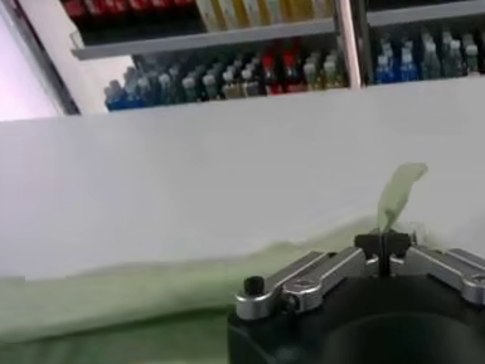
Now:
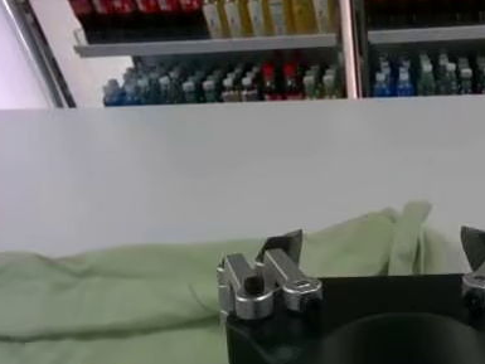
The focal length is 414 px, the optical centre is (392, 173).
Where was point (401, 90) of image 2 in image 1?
[405, 72]
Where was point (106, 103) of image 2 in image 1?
[108, 106]
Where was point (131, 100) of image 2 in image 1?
[133, 100]
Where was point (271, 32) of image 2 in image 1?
[267, 21]
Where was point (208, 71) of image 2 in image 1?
[208, 65]
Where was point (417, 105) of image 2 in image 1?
[420, 90]
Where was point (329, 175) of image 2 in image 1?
[323, 175]
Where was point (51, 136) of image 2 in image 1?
[39, 148]
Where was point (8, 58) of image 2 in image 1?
[12, 65]
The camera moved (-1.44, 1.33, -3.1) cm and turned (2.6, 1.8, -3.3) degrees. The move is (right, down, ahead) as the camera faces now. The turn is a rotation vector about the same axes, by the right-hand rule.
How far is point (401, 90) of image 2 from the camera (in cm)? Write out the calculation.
Same point in image 1: (405, 72)
Lens distortion: small
Corrected for the turn = (405, 72) rotated by (-2.6, -1.8, 3.3) degrees = (397, 92)
Shift in x = 397 − 401 = -4 px, too small to triangulate
Depth by eye ≈ 140.7 cm
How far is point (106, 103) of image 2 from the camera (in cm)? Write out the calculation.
Same point in image 1: (108, 106)
Lens distortion: small
Corrected for the turn = (108, 106) rotated by (-2.6, -1.8, 3.3) degrees = (95, 107)
Shift in x = 95 − 106 = -11 px
Pixels from centre = 95 − 392 = -297 px
Depth = (focal length × move right − pixels from centre × move ahead) / shift = (414 × (-1.44) − (-297) × (-3.1)) / (-11) = (-596.16 − 920.7) / (-11) = -1516.86 / (-11) = 137.9 cm
